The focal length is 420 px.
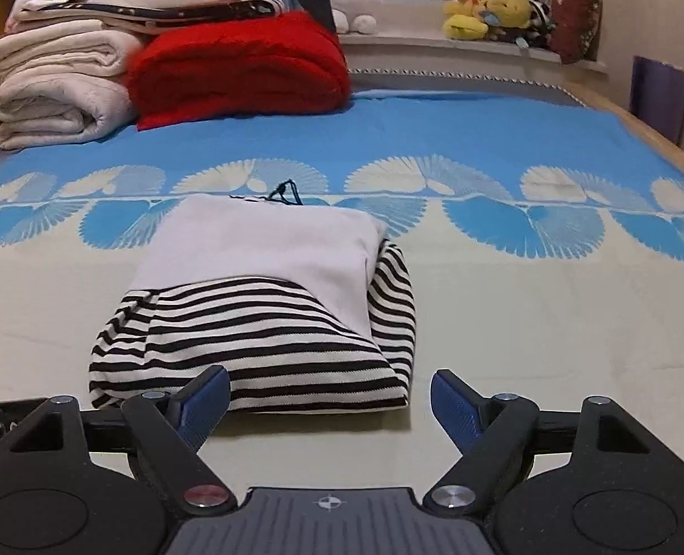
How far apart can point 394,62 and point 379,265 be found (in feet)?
4.04

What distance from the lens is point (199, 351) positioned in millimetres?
276

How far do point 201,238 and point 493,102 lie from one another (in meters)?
1.02

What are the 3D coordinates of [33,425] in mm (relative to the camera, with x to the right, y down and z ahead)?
(-66, 32, 68)

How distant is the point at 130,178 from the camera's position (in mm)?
743

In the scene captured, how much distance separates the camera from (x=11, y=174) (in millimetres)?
852

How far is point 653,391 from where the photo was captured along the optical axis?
317 mm

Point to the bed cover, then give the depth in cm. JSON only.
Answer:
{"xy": [559, 327], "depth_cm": 39.8}

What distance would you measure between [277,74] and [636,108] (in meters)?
1.18

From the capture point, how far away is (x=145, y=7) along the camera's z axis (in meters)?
0.89

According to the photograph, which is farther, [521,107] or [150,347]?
[521,107]

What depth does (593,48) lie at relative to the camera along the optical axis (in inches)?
46.98

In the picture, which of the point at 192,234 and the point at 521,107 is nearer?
the point at 192,234

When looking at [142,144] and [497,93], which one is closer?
[142,144]

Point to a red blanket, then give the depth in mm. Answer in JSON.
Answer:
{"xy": [240, 69], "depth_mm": 908}

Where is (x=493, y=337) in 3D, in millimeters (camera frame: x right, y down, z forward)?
(148, 59, 389)

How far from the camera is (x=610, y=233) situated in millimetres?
540

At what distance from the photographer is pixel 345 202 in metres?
0.62

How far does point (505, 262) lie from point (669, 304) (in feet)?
0.77
